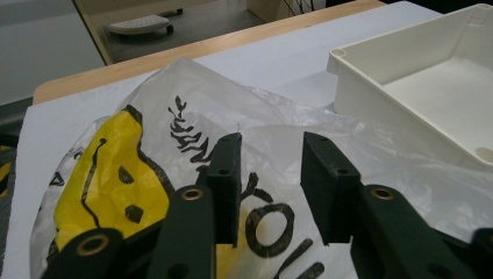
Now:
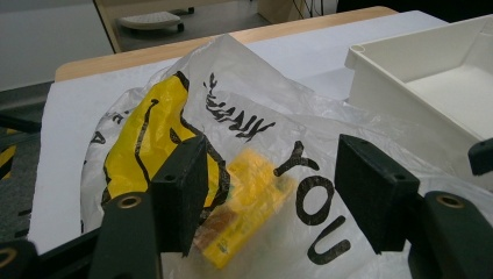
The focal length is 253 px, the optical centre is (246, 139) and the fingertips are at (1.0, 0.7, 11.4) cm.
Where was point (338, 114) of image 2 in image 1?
[320, 123]
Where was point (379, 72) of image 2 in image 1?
[359, 76]
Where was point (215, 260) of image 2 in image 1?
out of view
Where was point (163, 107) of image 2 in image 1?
[110, 147]
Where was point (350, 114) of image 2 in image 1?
[333, 122]
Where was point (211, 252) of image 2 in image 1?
out of view
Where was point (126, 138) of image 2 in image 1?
[73, 184]
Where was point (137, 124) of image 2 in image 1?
[85, 168]
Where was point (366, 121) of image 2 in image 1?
[351, 128]
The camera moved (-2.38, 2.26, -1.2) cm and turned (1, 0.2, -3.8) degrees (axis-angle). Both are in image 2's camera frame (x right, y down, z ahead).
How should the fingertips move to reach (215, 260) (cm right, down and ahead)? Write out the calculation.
Match in image 1: out of view, so can't triangulate
Estimated depth ≈ 11.2 cm
Right of the camera = (x - centre x) * depth / focal length = (215 - 246) * 11.2 / 253 = -1.4 cm
Down from the camera = (y - centre y) * depth / focal length = (260 - 139) * 11.2 / 253 = 5.4 cm
From the fingertips = (right, down, depth) - fingertips = (-1.4, 5.4, 11.2) - (1.0, 0.7, 11.4) = (-2.4, 4.7, -0.2) cm
Would closing now pinch that exact spot? no
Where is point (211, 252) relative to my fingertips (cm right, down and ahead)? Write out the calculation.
Match in image 1: out of view, so can't triangulate
Estimated depth ≈ 11.4 cm
Right of the camera = (x - centre x) * depth / focal length = (211 - 246) * 11.4 / 253 = -1.6 cm
Down from the camera = (y - centre y) * depth / focal length = (252 - 139) * 11.4 / 253 = 5.1 cm
From the fingertips = (right, down, depth) - fingertips = (-1.6, 5.1, 11.4) - (1.0, 0.7, 11.4) = (-2.6, 4.4, 0.0) cm
Would closing now pinch that exact spot? no
